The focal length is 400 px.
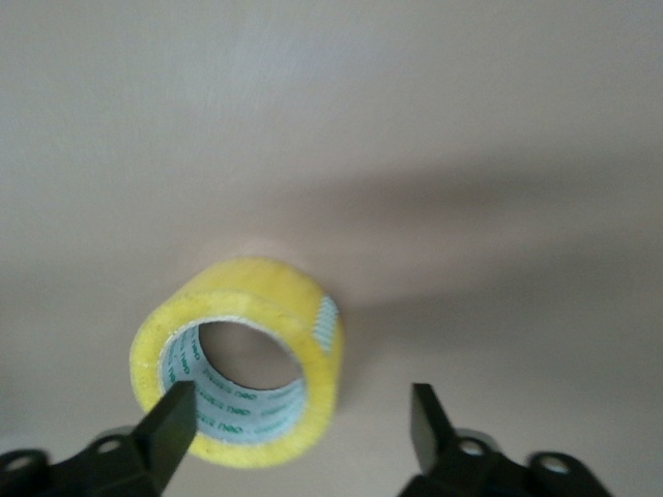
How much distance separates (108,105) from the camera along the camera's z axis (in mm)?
211

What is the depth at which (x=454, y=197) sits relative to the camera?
8.37 inches

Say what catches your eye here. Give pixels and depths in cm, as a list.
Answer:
- tape (239, 374): 24.1 cm

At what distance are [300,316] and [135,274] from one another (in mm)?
124

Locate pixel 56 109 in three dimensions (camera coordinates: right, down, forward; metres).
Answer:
(-0.151, -0.076, 0.215)

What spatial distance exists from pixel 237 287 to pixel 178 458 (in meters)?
0.07

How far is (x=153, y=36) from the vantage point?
0.20 meters

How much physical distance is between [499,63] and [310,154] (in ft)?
0.34

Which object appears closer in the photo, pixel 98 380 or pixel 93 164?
pixel 93 164

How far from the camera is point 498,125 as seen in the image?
7.88 inches

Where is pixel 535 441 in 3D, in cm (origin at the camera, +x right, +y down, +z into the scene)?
(12.8, 12.2, 25.2)

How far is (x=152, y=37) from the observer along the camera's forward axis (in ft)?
0.65

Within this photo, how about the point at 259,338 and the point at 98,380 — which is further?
the point at 98,380

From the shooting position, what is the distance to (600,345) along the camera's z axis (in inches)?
9.01

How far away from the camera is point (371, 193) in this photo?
0.711 ft

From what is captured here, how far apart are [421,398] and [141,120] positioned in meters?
0.20

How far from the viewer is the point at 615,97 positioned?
0.627 feet

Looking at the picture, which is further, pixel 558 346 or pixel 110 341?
pixel 110 341
